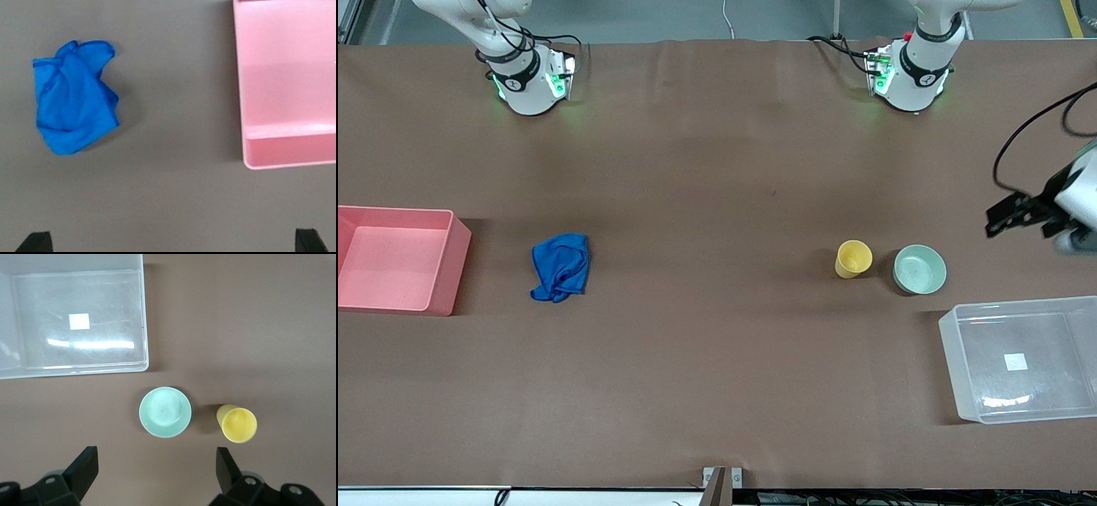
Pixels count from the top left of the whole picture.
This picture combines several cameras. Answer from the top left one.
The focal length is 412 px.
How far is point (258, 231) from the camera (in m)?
0.674
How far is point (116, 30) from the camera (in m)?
0.616
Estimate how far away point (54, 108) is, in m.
0.601
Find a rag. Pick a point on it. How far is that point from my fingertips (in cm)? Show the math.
Where the fingertips would meet: pixel (174, 237), depth ≈ 16.4 cm
Rag: pixel (76, 99), depth ≈ 60.0 cm
Forward = object depth − fingertip depth = 60.0 − 16.4 = 43.6 cm
Right of the fingertips ≈ -17.2 cm
Down from the fingertips ≈ -4.4 cm
Distance = √(forward² + right² + down²) = √(43.6² + (-17.2)² + (-4.4)²) = 47.1 cm
